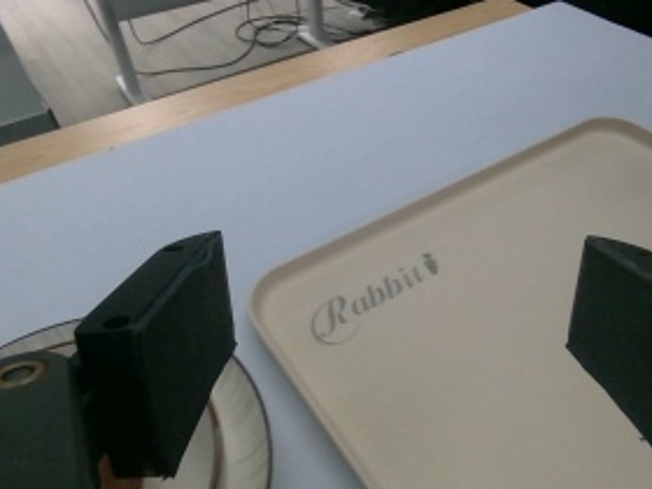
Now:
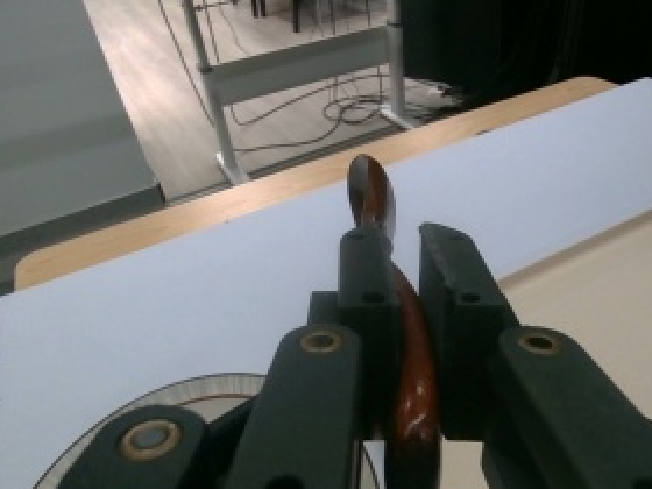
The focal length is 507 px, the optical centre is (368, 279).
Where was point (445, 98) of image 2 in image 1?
[367, 22]
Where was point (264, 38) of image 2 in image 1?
out of view
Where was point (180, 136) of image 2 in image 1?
[72, 55]
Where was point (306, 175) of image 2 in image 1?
[204, 98]
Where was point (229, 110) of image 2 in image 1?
[127, 27]
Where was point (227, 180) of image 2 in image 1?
[129, 106]
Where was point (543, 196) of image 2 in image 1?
[450, 122]
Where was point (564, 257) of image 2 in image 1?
[467, 184]
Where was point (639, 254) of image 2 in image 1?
[538, 181]
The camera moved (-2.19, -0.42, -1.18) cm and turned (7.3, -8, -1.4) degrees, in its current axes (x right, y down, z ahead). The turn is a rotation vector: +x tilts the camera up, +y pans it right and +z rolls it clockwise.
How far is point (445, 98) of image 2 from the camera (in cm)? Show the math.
Match in image 1: (367, 22)
Lens distortion: small
With the camera's turn undone = (367, 22) rotated by (-7.3, 8, 1.4) degrees = (442, 98)
Shift in x = 442 − 445 = -3 px, too small to triangulate
Depth ≈ 233.9 cm
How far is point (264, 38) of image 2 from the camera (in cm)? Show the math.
Match in image 1: out of view, so can't triangulate
Depth ≈ 292.1 cm
